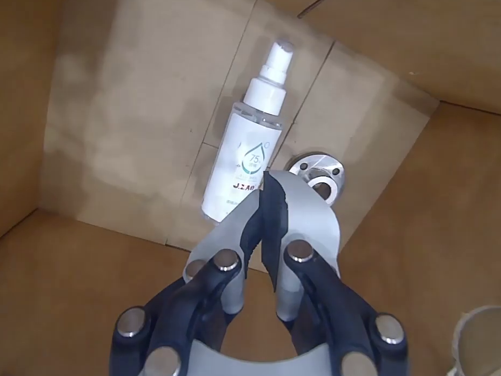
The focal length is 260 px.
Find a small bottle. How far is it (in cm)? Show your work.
Pixel: (255, 126)
Edge pixels: (227, 123), (277, 140)
Span in the image = sqrt((277 - 227)**2 + (140 - 123)**2) = 53 px
Real span ~ 3.6 cm
Distance = focal length * real span / span in the image = 260 * 3.6 / 53 = 17.7 cm
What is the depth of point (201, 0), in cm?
16.5
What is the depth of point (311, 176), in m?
0.210
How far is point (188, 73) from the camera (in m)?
0.185
